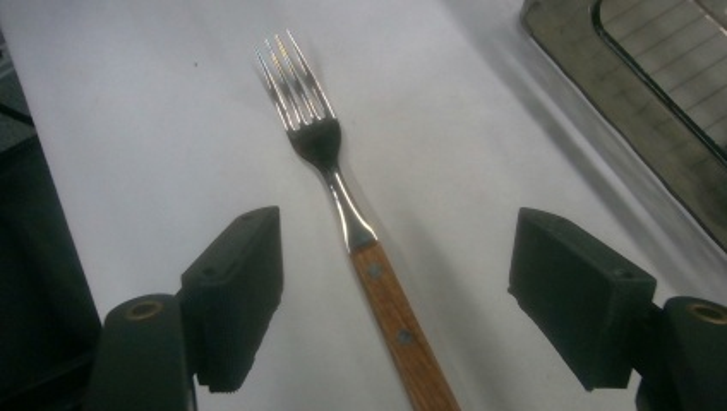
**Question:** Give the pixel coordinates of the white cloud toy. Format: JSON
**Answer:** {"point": null}

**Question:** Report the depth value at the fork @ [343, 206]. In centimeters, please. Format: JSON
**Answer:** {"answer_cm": 16.4}

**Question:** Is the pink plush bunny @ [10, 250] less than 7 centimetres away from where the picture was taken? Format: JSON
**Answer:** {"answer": null}

